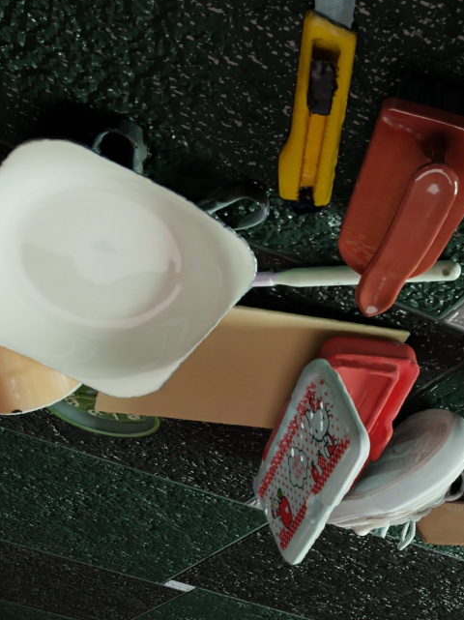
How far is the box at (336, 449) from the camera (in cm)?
67.4
